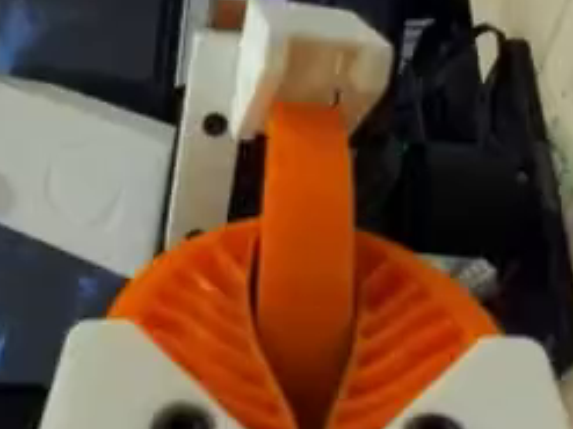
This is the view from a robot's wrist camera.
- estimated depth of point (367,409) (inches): 5.8
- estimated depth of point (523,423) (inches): 5.5
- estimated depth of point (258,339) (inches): 6.6
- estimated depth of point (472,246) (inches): 17.0
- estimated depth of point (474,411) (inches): 5.6
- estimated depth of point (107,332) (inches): 6.1
